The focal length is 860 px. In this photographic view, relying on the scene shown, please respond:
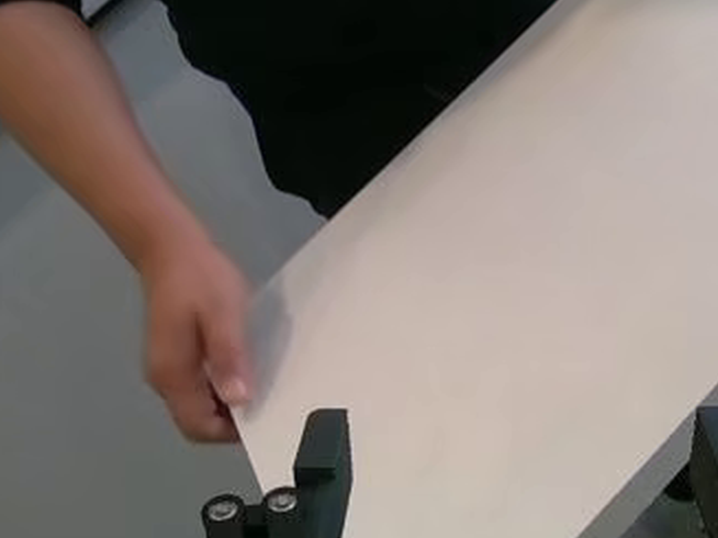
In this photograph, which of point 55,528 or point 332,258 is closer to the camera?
point 332,258

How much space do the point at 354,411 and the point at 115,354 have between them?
0.958 meters

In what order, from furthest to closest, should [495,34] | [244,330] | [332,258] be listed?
[495,34]
[332,258]
[244,330]

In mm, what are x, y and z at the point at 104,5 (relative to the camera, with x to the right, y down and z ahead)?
(-334, -350, 1165)

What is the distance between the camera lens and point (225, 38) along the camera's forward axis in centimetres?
73.1

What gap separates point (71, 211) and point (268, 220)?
0.278 m

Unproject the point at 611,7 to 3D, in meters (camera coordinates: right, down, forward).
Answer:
(0.185, -0.191, 0.603)

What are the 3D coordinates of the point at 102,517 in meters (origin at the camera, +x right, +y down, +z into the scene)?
(-0.391, 0.381, 1.410)

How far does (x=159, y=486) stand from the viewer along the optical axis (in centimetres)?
142.4

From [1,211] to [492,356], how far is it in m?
1.000

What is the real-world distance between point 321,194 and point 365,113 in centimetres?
12.4

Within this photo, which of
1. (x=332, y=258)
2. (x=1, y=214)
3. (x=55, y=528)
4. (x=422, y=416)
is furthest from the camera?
(x=55, y=528)

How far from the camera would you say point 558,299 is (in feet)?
1.277

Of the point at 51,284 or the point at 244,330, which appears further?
the point at 51,284

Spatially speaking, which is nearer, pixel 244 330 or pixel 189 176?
pixel 244 330

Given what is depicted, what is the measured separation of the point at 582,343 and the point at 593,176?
127 mm

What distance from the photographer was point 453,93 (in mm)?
765

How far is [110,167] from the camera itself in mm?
591

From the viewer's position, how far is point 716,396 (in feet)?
0.936

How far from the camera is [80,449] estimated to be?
1.364 metres

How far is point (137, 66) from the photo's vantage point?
1217 mm

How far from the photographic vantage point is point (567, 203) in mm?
444

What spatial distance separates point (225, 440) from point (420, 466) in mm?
212
